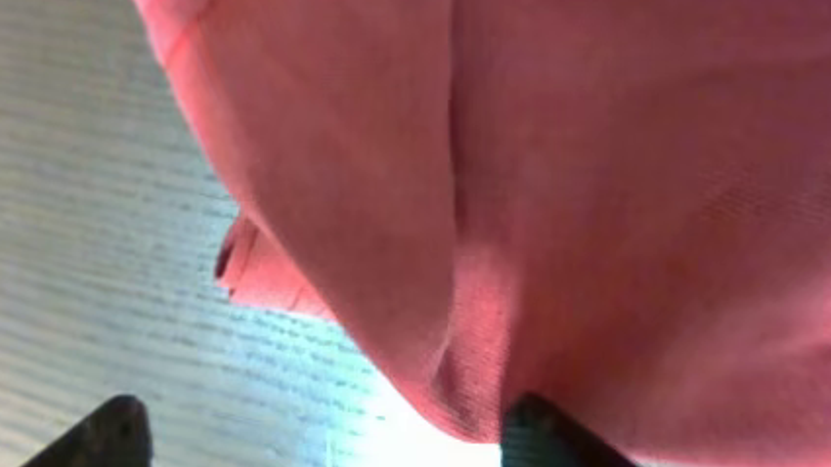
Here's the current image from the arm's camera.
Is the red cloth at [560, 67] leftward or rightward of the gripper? Should be right.
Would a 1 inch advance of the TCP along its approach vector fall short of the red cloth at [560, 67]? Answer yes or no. Yes.
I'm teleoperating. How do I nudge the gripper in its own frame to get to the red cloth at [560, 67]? Move the gripper 0.043 m to the right, 0.044 m up and 0.042 m forward.
